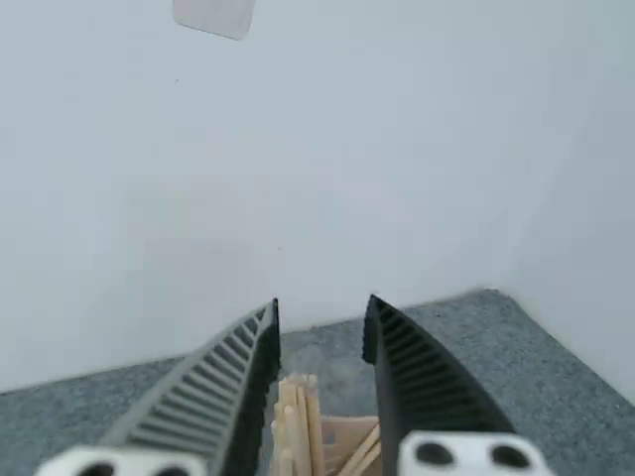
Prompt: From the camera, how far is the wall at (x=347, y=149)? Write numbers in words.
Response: Forty-five centimetres

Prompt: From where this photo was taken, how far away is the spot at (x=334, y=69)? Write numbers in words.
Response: Forty centimetres

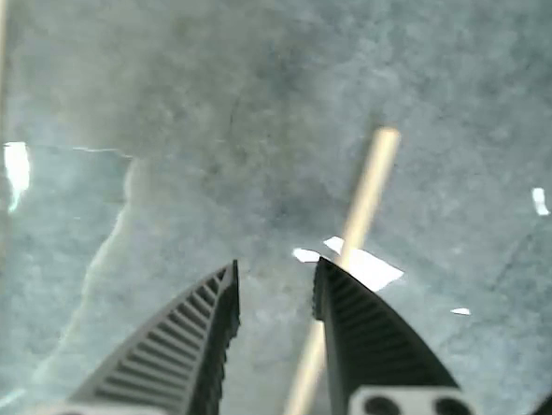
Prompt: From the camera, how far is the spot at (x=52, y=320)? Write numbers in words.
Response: Sixteen centimetres

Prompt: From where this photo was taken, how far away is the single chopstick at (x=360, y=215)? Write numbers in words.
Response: Fourteen centimetres

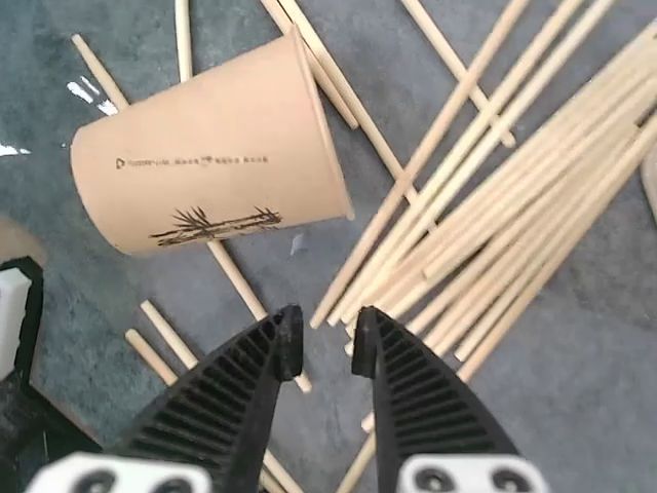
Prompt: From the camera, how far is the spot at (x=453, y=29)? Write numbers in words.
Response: Twenty-one centimetres

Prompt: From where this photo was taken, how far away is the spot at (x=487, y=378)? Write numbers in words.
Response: Twenty-four centimetres

